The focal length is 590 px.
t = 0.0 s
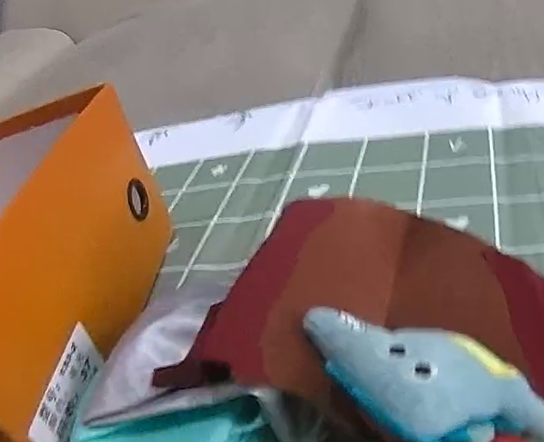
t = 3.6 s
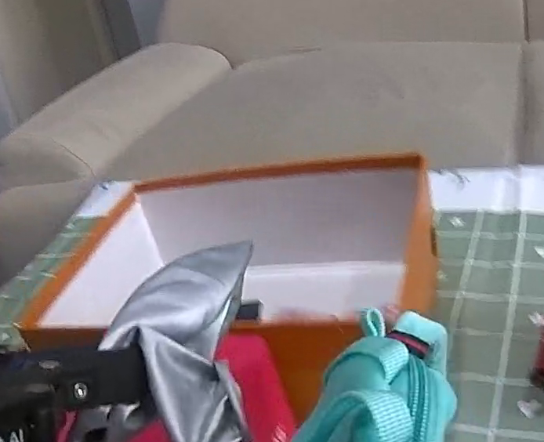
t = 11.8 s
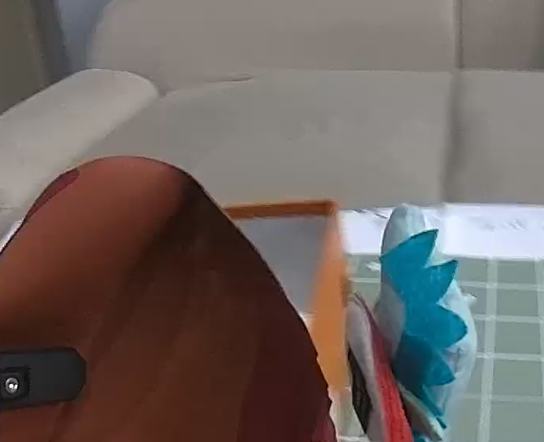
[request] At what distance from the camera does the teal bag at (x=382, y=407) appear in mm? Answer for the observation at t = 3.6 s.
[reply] Looking through the camera, the teal bag at (x=382, y=407) is about 136 mm away.
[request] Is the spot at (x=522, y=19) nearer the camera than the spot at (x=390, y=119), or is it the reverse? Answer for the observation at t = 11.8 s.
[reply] The spot at (x=522, y=19) and the spot at (x=390, y=119) differ in depth, and the closer of them is the spot at (x=390, y=119).
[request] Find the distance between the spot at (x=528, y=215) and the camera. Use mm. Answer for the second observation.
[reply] The estimated depth of the spot at (x=528, y=215) from the camera is 557 mm.
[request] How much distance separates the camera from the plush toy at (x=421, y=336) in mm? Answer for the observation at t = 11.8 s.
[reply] Relative to the camera, the plush toy at (x=421, y=336) sits at a depth of 151 mm.
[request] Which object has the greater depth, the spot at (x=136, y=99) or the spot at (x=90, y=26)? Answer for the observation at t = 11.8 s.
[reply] Given the spot at (x=136, y=99) and the spot at (x=90, y=26), the farther one from the lens is the spot at (x=90, y=26).
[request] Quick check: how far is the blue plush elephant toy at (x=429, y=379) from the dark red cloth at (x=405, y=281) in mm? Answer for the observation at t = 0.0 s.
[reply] The direct distance between the blue plush elephant toy at (x=429, y=379) and the dark red cloth at (x=405, y=281) works out to 82 mm.
